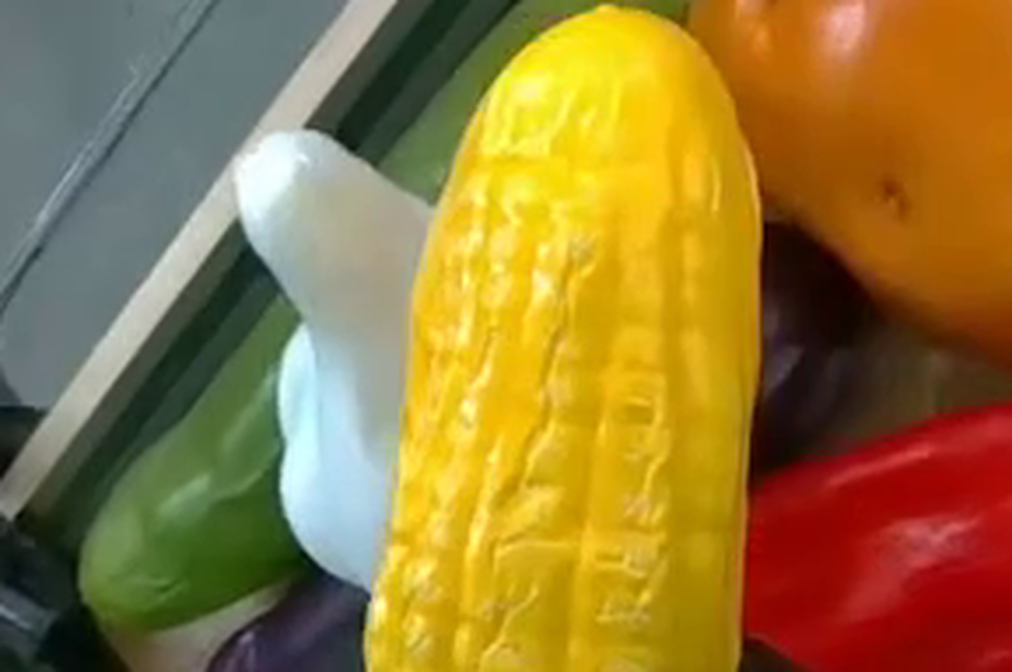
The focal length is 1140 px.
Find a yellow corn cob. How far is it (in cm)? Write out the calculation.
Pixel: (555, 596)
Opposite edges: (386, 549), (736, 565)
Span in the image = sqrt((736 - 386)^2 + (565 - 549)^2) = 350 px
Real span ≈ 2.7 cm
Depth = focal length * real span / span in the image = 1140 * 2.7 / 350 = 8.8 cm
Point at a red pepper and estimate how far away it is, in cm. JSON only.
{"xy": [975, 547], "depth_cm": 14.4}
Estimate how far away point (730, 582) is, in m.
0.087
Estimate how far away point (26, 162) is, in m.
1.354
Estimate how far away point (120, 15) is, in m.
1.275
